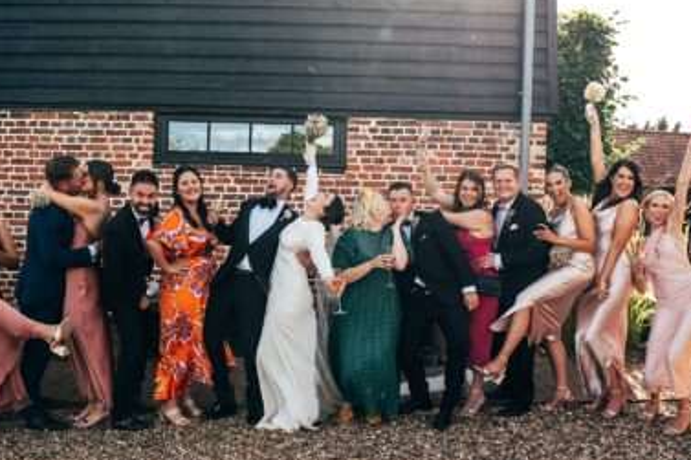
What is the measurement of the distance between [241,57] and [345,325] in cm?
384

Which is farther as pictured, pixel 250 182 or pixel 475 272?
pixel 250 182

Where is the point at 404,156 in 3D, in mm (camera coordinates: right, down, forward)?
(609, -766, 8198)

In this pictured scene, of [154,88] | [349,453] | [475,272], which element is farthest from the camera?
[154,88]

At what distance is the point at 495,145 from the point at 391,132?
3.59 feet

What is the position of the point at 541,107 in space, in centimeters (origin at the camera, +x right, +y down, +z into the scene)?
(201, -126, 818)

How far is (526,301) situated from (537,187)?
2911mm

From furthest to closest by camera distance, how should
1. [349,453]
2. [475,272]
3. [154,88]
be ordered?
[154,88] > [475,272] > [349,453]

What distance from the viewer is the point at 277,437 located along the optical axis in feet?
16.3

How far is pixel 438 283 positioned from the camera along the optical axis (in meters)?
5.33

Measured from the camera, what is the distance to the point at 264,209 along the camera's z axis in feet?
17.3

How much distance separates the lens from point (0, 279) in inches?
309

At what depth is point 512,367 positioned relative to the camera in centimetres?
579

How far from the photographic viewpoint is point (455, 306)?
532 centimetres

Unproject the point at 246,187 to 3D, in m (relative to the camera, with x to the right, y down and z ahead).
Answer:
(-1.05, -0.44, 8.11)

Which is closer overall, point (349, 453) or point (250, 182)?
point (349, 453)

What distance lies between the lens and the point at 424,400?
18.7 ft

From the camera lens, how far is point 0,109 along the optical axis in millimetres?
7977

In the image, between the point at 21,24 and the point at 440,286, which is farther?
the point at 21,24

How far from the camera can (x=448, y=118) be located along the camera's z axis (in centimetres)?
820

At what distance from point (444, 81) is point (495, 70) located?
543 millimetres

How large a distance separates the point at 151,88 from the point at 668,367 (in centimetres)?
555

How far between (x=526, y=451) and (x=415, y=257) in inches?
58.0
